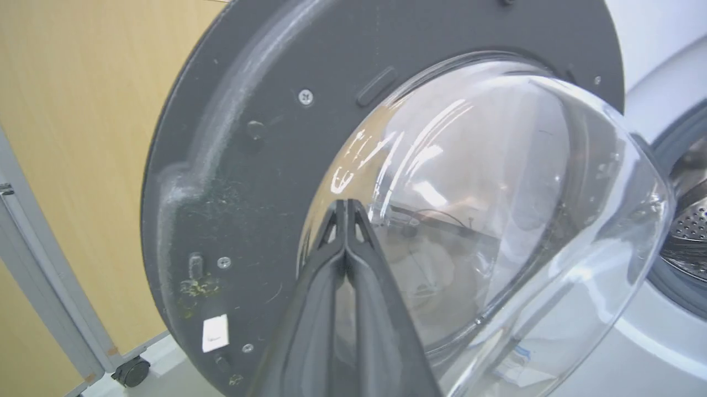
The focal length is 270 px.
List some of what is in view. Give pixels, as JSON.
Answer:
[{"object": "caster", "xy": [131, 370]}, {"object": "wooden panel", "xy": [83, 138]}, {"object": "glass bowl", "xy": [496, 209]}]

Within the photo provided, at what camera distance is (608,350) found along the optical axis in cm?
40.6

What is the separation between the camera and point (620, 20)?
0.279 meters
